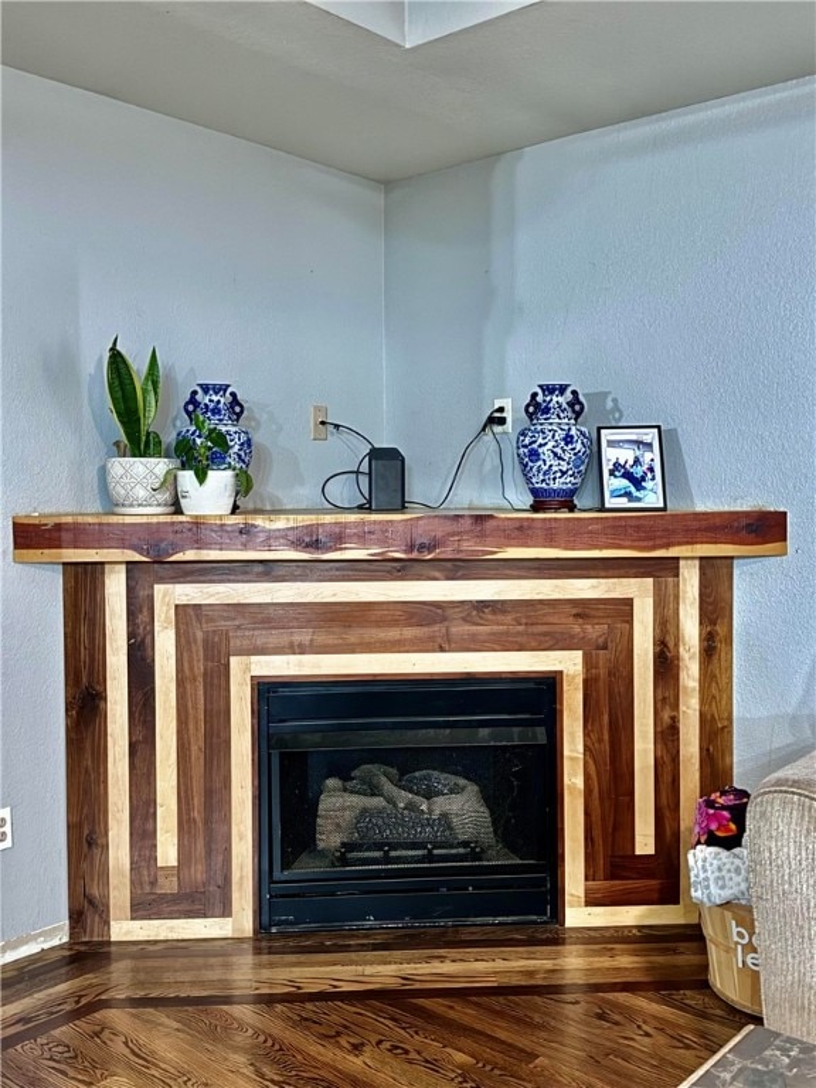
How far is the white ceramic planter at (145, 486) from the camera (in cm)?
253.9
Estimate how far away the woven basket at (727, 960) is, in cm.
217.4
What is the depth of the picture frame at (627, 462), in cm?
275.0
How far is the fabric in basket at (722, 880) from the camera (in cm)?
223.4
